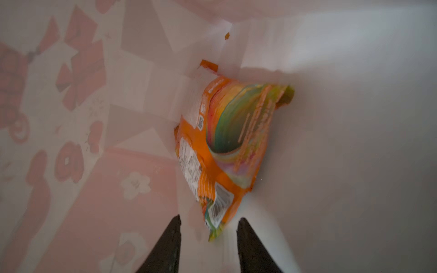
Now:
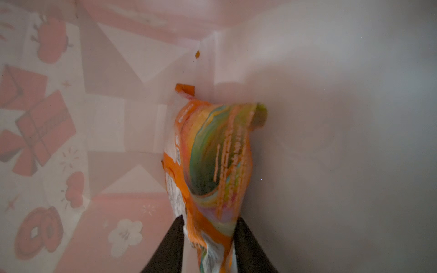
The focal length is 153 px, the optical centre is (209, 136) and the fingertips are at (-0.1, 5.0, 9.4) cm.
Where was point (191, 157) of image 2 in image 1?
[219, 122]
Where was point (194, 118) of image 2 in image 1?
[226, 90]
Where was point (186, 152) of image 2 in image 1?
[214, 118]
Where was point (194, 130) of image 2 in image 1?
[226, 100]
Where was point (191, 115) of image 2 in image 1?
[222, 88]
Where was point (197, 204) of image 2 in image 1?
[216, 160]
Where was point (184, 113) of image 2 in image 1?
[214, 85]
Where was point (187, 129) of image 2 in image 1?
[218, 99]
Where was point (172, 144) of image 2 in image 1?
[195, 112]
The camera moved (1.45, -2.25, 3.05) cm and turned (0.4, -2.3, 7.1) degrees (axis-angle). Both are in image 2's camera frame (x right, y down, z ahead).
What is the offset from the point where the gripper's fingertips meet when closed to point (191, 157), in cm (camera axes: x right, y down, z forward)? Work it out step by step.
Match in image 1: (219, 122)
Lens distortion: small, but non-square pixels can throw off triangulation
Depth by eye ≈ 7.9 cm
Right of the camera = (x − centre x) × depth ÷ focal length = (191 − 209) × 7.9 ÷ 153 = -0.9 cm
Down from the camera = (y − centre y) × depth ÷ focal length = (157 − 136) × 7.9 ÷ 153 = 1.1 cm
From the fingertips = (right, down, depth) − fingertips = (-0.9, 1.1, 7.9) − (-0.1, 5.0, 9.4) = (-0.8, -3.9, -1.5) cm
Between the fingers? no
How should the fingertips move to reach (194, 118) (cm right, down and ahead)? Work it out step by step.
Match in image 1: (226, 90)
Lens distortion: small, but non-square pixels can throw off triangulation
Depth by eye ≈ 8.2 cm
Right of the camera = (x − centre x) × depth ÷ focal length = (194 − 209) × 8.2 ÷ 153 = -0.8 cm
Down from the camera = (y − centre y) × depth ÷ focal length = (118 − 136) × 8.2 ÷ 153 = -1.0 cm
From the fingertips = (right, down, depth) − fingertips = (-0.8, -1.0, 8.2) − (-0.1, 5.0, 9.4) = (-0.7, -6.0, -1.2) cm
Between the fingers? no
